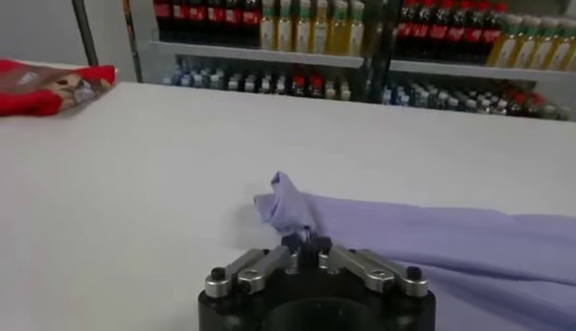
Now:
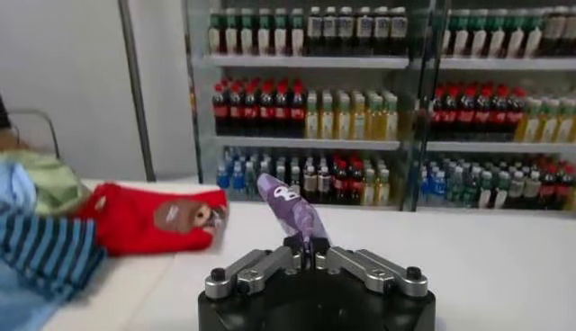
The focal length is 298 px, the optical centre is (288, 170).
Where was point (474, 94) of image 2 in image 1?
[450, 6]
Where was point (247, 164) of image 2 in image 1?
[196, 77]
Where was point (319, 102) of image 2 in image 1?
[275, 6]
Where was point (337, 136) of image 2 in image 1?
[295, 48]
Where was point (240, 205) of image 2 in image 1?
[131, 84]
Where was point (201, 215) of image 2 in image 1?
[64, 82]
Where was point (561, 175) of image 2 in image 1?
[527, 106]
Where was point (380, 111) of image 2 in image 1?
[344, 21]
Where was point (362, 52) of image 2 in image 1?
out of view
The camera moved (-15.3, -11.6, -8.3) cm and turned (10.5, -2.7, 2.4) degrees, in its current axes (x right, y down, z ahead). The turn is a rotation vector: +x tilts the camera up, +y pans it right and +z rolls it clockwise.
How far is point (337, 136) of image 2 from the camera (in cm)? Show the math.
Same point in image 1: (295, 48)
Lens distortion: small
Corrected for the turn = (295, 48) rotated by (-10.5, 2.7, -2.4) degrees = (305, 107)
Disparity in x = 305 - 337 = -32 px
Pixels from centre = 305 - 288 = 17 px
Depth = (focal length · move right - pixels from centre · move ahead) / disparity = (298 · (-15.3) - 17 · (-8.3)) / (-32) = (-4559.4 - (-141.1)) / (-32) = -4418.3 / (-32) = 138.1 cm
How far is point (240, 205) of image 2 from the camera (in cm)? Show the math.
Same point in image 1: (131, 84)
Lens distortion: small
Corrected for the turn = (131, 84) rotated by (-10.5, 2.7, -2.4) degrees = (151, 148)
Disparity in x = 151 - 240 = -89 px
Pixels from centre = 151 - 288 = -137 px
Depth = (focal length · move right - pixels from centre · move ahead) / disparity = (298 · (-15.3) - (-137) · (-8.3)) / (-89) = (-4559.4 - 1137.1) / (-89) = -5696.5 / (-89) = 64.0 cm
